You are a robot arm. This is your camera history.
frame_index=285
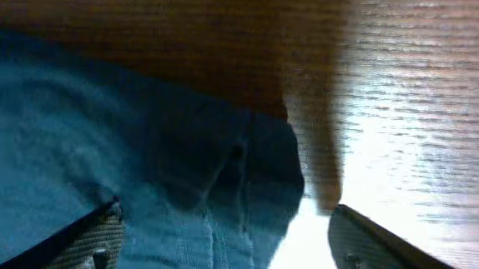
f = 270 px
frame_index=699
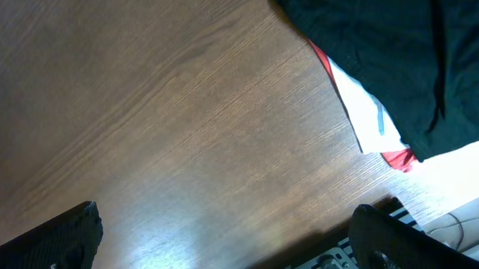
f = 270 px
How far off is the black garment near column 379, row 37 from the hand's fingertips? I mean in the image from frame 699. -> 11.3 inches.
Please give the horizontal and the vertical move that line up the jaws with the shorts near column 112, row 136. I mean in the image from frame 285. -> Left: 1.4 inches / up: 1.2 inches.
